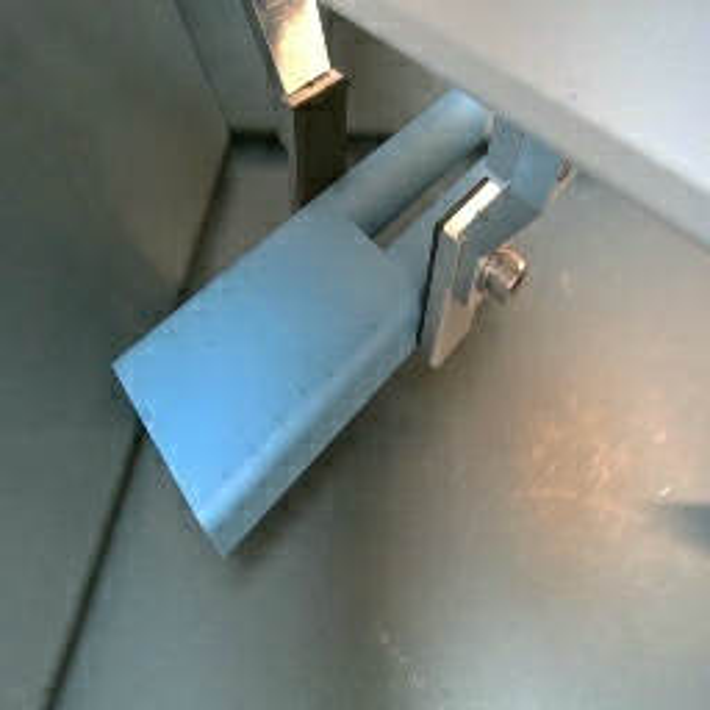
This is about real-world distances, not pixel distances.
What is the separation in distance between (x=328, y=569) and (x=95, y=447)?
0.262ft

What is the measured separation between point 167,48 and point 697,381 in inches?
9.87

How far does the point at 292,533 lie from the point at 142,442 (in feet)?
0.20

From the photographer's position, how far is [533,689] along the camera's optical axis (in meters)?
0.12

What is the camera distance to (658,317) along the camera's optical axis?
17.5cm

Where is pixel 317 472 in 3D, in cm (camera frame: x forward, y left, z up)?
(14.8, 1.0, -2.9)

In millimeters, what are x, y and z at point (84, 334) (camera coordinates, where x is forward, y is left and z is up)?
(144, 88, 6)

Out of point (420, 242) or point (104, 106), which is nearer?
point (420, 242)

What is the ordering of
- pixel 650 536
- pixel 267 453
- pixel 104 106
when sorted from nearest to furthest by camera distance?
pixel 267 453
pixel 650 536
pixel 104 106

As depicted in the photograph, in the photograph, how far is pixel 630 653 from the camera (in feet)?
0.40

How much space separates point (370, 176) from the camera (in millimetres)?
167

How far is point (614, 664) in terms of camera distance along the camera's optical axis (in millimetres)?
120

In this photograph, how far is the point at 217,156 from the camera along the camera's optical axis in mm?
215

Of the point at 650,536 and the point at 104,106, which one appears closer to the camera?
the point at 650,536

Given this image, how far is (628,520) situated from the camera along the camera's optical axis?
0.14 meters

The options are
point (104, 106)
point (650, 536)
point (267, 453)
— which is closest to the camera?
point (267, 453)

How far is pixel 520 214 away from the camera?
0.11m

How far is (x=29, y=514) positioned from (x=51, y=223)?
72 millimetres

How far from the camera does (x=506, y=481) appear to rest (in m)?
0.14

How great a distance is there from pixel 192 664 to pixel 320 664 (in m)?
0.04

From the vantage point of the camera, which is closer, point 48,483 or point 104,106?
point 48,483

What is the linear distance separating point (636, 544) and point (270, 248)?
13.7cm

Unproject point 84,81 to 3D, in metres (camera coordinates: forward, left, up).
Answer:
(0.167, 0.102, 0.080)
